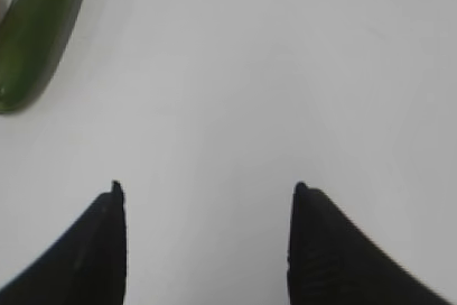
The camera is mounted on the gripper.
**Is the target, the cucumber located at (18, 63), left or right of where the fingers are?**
Left

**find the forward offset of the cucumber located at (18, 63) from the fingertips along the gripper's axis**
26.1 centimeters

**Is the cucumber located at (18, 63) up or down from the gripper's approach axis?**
Down

